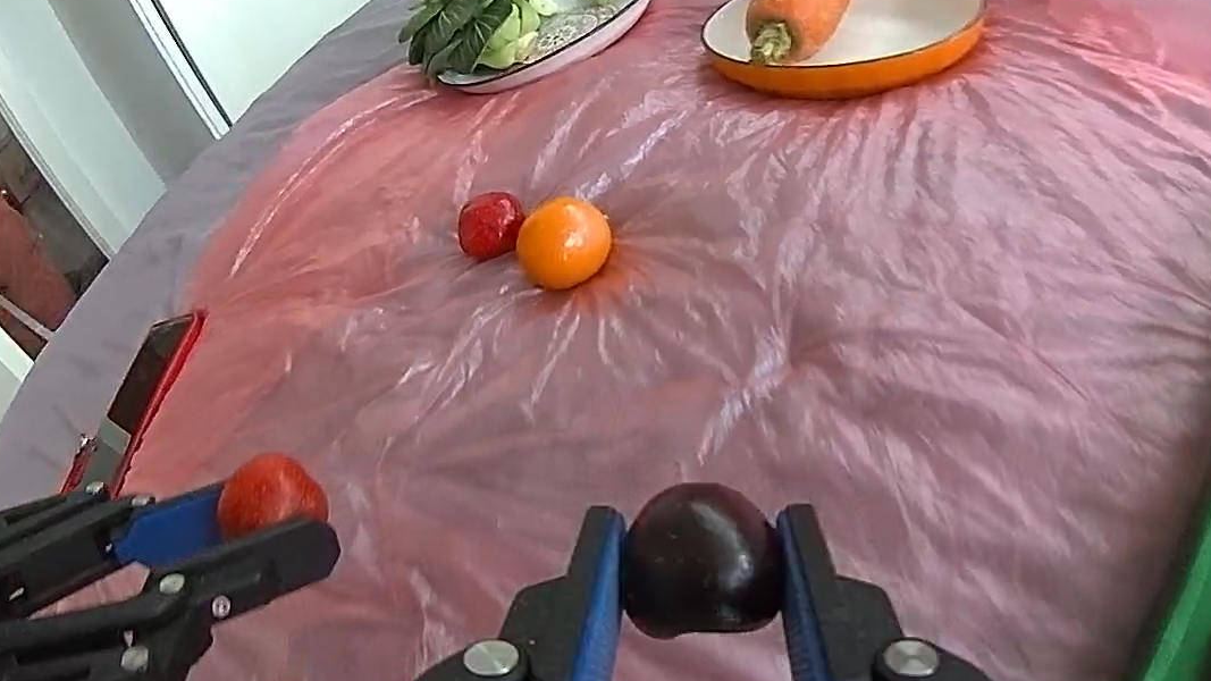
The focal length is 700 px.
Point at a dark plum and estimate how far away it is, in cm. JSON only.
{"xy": [704, 573], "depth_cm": 10.5}
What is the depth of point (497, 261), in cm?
32.3
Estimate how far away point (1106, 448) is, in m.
0.18
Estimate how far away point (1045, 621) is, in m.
0.16
